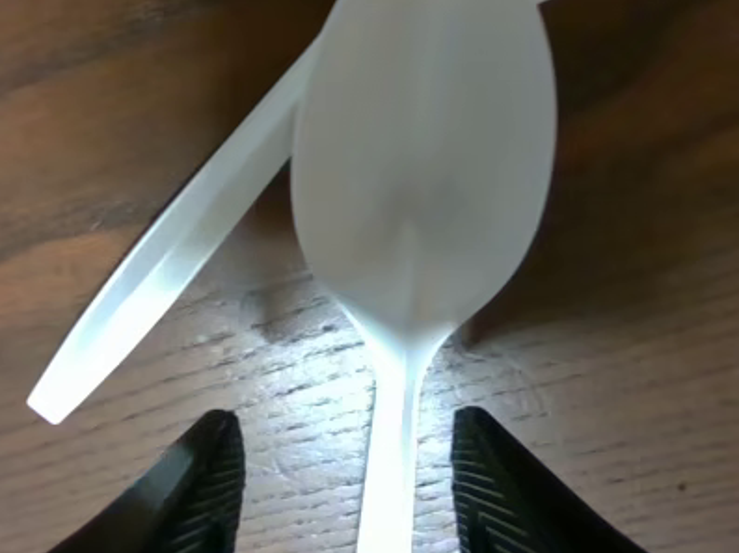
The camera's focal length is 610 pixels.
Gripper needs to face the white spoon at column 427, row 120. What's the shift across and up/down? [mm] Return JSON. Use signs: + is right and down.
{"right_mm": 13, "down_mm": -50}
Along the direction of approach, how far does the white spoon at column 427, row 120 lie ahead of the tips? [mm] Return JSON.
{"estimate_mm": 14}
